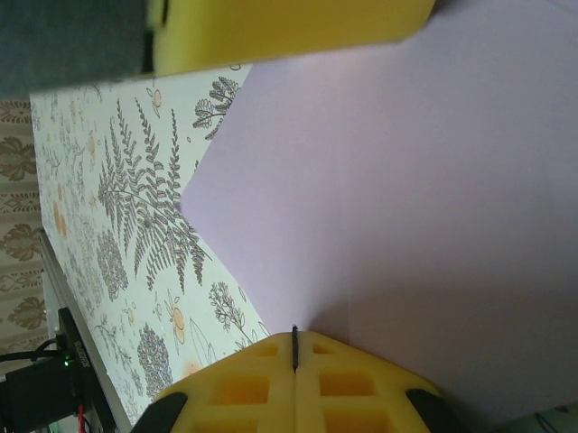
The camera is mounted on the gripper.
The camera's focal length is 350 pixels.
Query: which is deeper the spot at x=108, y=104 or the paper at pixel x=406, y=180
Result: the spot at x=108, y=104
Query: How far does the camera sit from the spot at x=252, y=96 in cm?
Result: approximately 10.2 centimeters
Query: Give me the range from the camera to the spot at x=48, y=320. Use cm.
Result: approximately 59.3 centimeters
